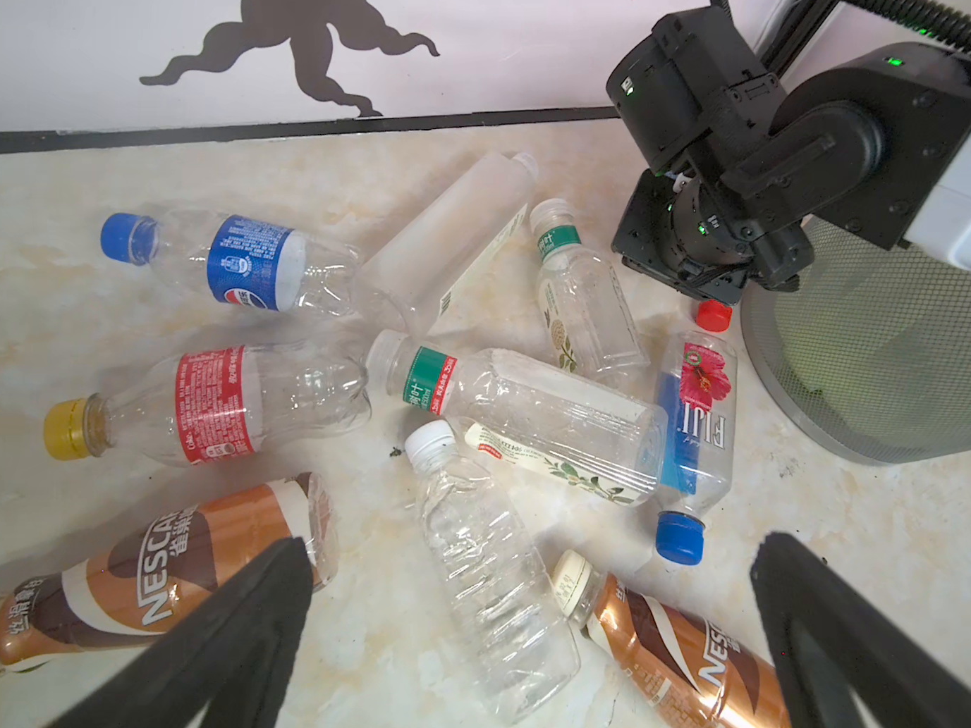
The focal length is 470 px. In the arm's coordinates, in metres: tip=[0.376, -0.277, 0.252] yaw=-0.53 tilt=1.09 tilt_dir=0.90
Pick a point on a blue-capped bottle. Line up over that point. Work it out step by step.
Blue-capped bottle: at (260, 265)
Going straight down, the gripper lands at: (420, 623)
Offset right in the picture ≈ -0.129 m
Offset up in the picture ≈ 0.181 m
Picture right, in the arm's axes = (cos(yaw), sin(yaw)) = (cos(-0.53), sin(-0.53)) = (0.863, -0.506)
Picture up, in the arm's axes = (-sin(yaw), cos(yaw)) = (0.506, 0.863)
Move = offset right × picture right + offset up × picture up = -0.129 × (0.863, -0.506) + 0.181 × (0.506, 0.863) = (-0.020, 0.221) m
New position = tip + move = (0.376, -0.277) + (-0.020, 0.221) = (0.356, -0.056) m
Length of the move = √((-0.020)² + 0.221²) = 0.222 m
Lined up to begin with (within 0.02 m)? 0.222 ≥ 0.02, so no
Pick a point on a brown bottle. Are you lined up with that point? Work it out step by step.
Brown bottle: at (711, 688)
Going straight down, the gripper lands at: (420, 623)
Offset right in the picture ≈ 0.157 m
Offset up in the picture ≈ -0.030 m
Picture right, in the arm's axes = (cos(yaw), sin(yaw)) = (cos(-0.53), sin(-0.53)) = (0.863, -0.506)
Picture up, in the arm's axes = (-sin(yaw), cos(yaw)) = (0.506, 0.863)
Move = offset right × picture right + offset up × picture up = 0.157 × (0.863, -0.506) + (-0.030) × (0.506, 0.863) = (0.120, -0.105) m
New position = tip + move = (0.376, -0.277) + (0.120, -0.105) = (0.496, -0.382) m
Length of the move = √(0.120² + (-0.105)²) = 0.159 m
Lined up (within 0.02 m)? 0.159 ≥ 0.02, so no
